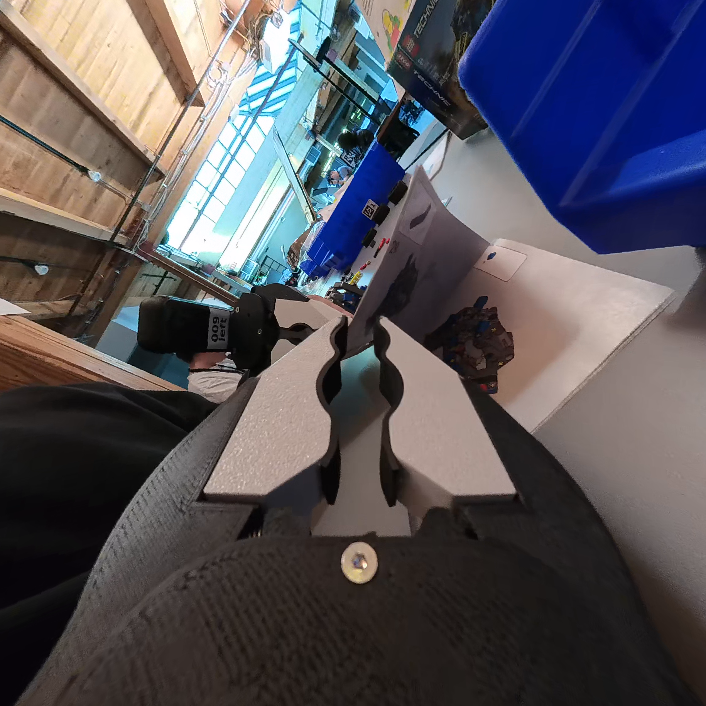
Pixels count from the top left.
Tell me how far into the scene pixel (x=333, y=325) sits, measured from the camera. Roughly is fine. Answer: It's about 12 centimeters away.
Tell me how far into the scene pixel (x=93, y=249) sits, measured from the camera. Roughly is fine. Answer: It's about 458 centimeters away.
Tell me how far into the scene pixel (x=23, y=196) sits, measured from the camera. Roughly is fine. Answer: It's about 321 centimeters away.
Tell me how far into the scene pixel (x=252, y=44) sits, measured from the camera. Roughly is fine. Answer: It's about 457 centimeters away.
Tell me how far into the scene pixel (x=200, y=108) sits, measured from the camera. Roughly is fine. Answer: It's about 479 centimeters away.
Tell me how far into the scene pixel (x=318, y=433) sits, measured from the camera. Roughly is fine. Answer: It's about 8 centimeters away.
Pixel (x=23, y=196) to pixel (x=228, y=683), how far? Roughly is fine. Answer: My estimate is 487 centimeters.
